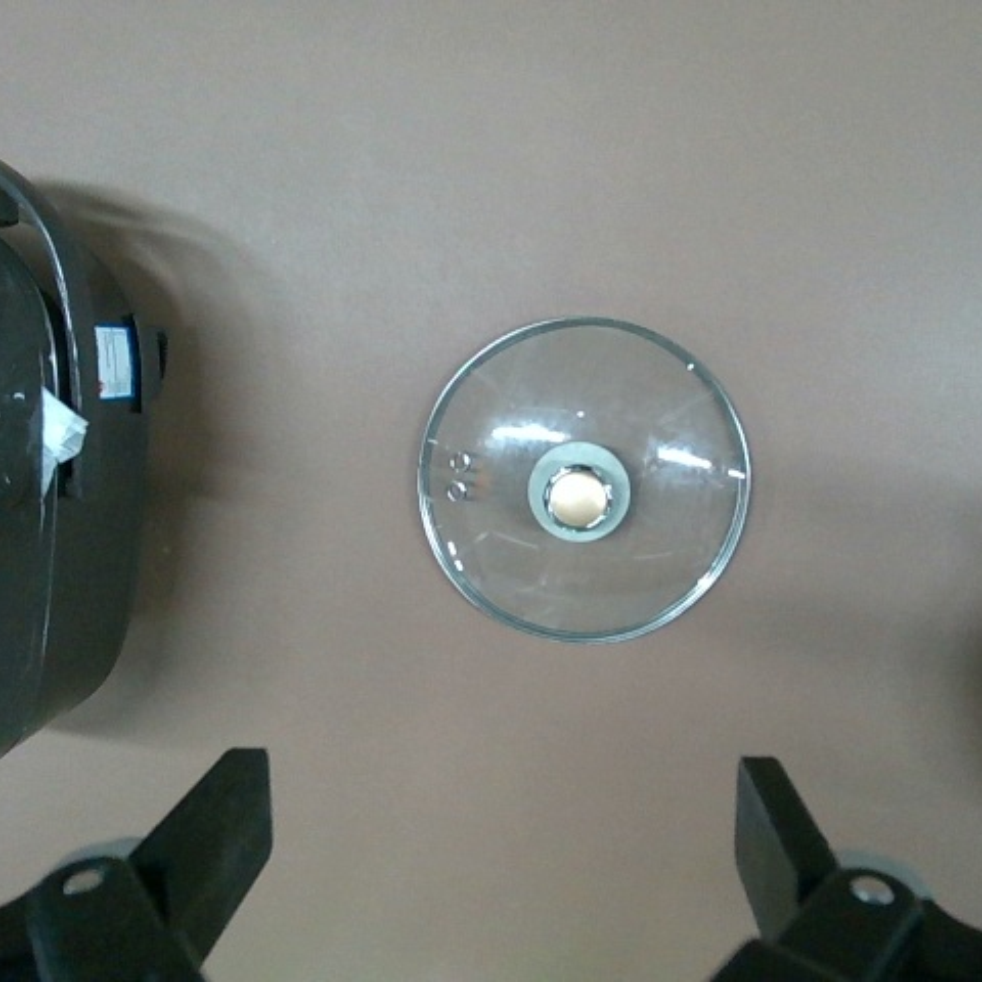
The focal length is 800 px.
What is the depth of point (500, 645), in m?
0.61
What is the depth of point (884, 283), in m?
0.55
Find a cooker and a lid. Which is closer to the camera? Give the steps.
Cooker: at (7, 514), depth ≈ 42.3 cm
Lid: at (588, 481), depth ≈ 52.9 cm
Comparison: 42.3 < 52.9
Closer: cooker
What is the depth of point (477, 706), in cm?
61.8
